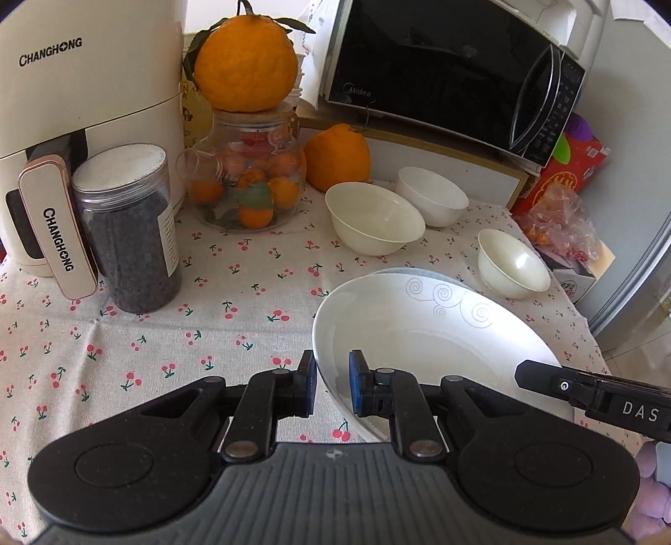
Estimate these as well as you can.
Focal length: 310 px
Query: Distance of point x=222, y=351 from the lens, in meters? Leave out the unit.
Result: 0.214
Query: please estimate depth for point x=544, y=323
(in meters) Leave out the unit.
Result: 0.323
Query: Check: point x=415, y=97 nearer than 0.5 meters to camera?
Result: Yes
Query: Distance of point x=273, y=161 from the lens, in meters? Leave out the unit.
Result: 0.294
Query: How much distance separates the camera from point x=247, y=409, in meters? Leave out the unit.
Result: 0.075
Query: What's the distance between point x=541, y=229 and point x=247, y=409, in meters? Leave out the unit.
Result: 0.777
